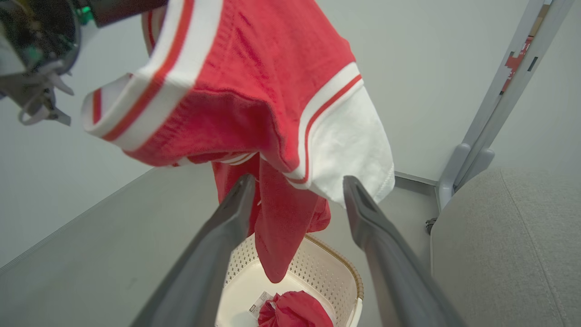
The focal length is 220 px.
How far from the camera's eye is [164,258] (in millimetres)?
581

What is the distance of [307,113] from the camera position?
0.13 m

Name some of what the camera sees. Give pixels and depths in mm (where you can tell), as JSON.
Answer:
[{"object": "paper label", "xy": [259, 299]}, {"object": "garment", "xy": [254, 81]}, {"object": "basket", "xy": [336, 268], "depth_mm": 444}]

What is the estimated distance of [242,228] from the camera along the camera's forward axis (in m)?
0.09

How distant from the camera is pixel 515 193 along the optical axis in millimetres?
338

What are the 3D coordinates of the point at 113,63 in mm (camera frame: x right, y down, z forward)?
(-456, -258, 561)

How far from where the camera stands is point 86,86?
52.0 cm

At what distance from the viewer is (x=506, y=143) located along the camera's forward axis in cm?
61.8

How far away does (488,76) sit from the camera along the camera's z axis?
56.3 centimetres

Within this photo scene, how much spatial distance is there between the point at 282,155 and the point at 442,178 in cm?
80.8

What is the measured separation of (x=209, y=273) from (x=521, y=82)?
0.81m

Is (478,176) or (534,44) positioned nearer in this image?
(478,176)

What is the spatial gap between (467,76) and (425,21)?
187 millimetres

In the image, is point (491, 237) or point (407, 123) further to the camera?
point (407, 123)

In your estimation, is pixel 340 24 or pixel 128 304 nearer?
pixel 128 304

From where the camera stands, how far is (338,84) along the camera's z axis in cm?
13.9

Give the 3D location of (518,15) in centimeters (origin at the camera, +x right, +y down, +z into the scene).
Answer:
(53.5, -34.5, 48.2)

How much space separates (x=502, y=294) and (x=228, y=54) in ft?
1.24
